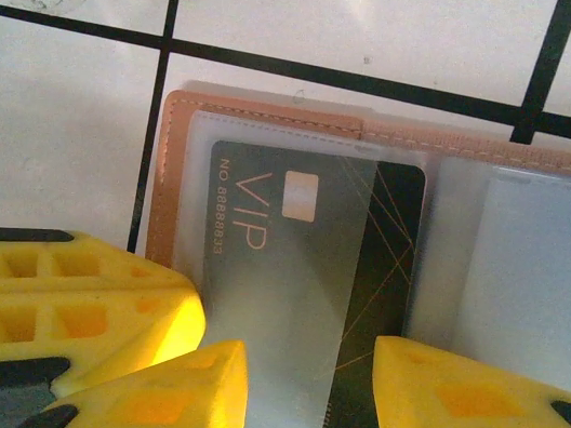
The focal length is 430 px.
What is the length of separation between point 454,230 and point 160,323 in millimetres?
67

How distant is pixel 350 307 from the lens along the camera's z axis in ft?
0.317

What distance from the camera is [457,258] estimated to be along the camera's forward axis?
0.084 metres

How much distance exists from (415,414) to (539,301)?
3.5cm

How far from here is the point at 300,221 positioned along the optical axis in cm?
10.1

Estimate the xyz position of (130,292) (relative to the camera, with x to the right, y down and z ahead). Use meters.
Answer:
(-0.037, 0.018, 0.102)

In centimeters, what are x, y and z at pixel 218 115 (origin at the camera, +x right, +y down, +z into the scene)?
(-1.8, -2.7, 11.6)

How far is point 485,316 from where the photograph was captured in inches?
3.25

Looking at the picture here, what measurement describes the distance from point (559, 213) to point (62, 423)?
0.089m

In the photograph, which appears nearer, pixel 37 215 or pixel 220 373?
pixel 220 373

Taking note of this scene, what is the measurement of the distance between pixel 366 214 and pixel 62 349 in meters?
0.067

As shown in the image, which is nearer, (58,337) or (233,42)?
(58,337)

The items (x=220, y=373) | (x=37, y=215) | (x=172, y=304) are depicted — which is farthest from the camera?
(x=37, y=215)

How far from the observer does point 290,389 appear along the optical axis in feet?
0.351

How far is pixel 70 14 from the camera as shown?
0.146 metres

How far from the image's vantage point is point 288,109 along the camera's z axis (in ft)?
0.352

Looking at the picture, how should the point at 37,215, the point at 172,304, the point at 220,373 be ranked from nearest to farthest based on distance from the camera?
the point at 220,373 → the point at 172,304 → the point at 37,215

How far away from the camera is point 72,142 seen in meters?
0.152

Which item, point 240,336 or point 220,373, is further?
point 240,336

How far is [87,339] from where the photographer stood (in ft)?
0.288

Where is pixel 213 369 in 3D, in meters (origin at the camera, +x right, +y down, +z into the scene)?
(-0.013, 0.028, 0.077)

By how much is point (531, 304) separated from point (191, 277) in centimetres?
8.3

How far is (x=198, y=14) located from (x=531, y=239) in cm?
10.2
